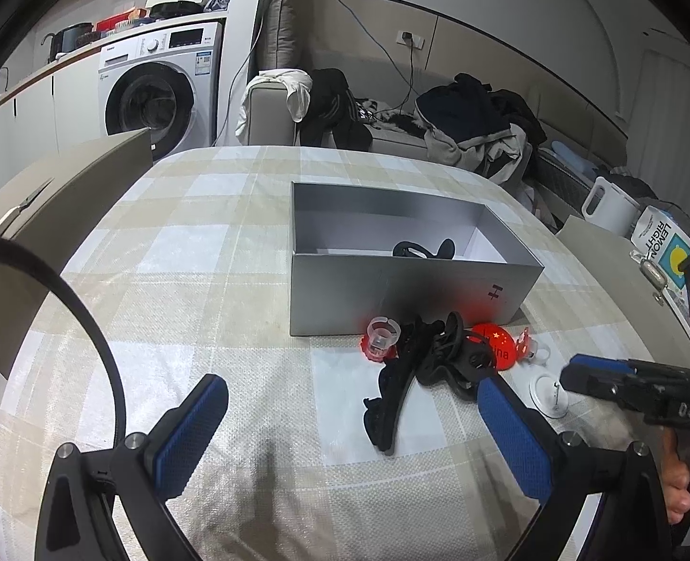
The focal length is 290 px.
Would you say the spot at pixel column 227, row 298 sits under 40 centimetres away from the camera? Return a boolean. true
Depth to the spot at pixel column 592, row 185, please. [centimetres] I'd say 128.8 centimetres.
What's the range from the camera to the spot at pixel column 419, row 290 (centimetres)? The depth is 17.5 centimetres.
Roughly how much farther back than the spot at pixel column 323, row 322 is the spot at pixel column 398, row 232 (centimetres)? Just about 7.9 centimetres.
